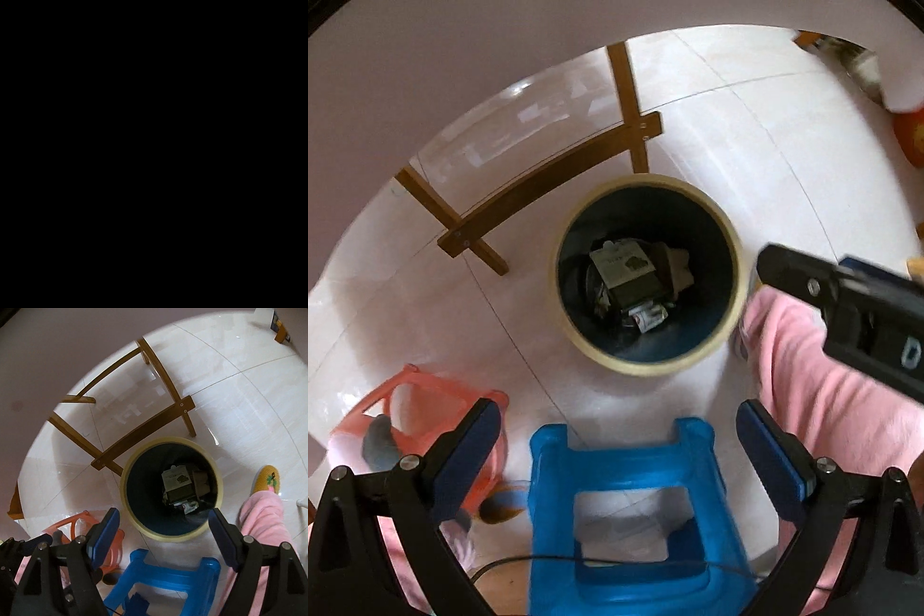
<question>Say the depth of the orange stool near 83,528.
1) 95 cm 2) 30 cm 3) 65 cm 4) 44 cm</question>
<answer>3</answer>
<question>Find the distance between the blue plastic stool near 163,578 and the camera.
1) 76 cm 2) 159 cm 3) 36 cm</question>
<answer>3</answer>
<question>Range to the folded paper carton near 176,482?
1) 23 cm 2) 7 cm 3) 13 cm 4) 41 cm</question>
<answer>4</answer>
<question>Determine whether the surface at 131,440 or the surface at 148,395 is closer to the camera.
1) the surface at 148,395 2) the surface at 131,440</question>
<answer>2</answer>
<question>please estimate depth for the surface at 118,437
1) 67 cm 2) 20 cm 3) 122 cm 4) 36 cm</question>
<answer>1</answer>
